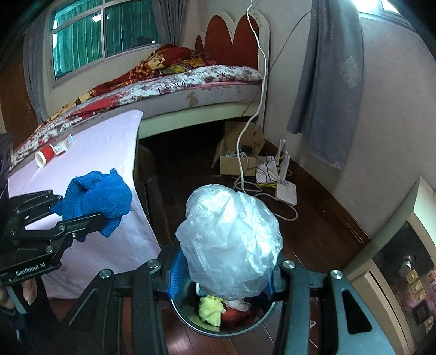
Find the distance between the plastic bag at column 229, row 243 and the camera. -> 7.8 cm.
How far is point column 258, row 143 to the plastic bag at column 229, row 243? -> 85.7 cm.
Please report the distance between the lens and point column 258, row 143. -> 86.6 cm.
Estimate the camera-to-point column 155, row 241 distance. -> 35.3 cm.
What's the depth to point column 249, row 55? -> 80.2 cm.
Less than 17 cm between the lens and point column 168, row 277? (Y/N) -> Y.
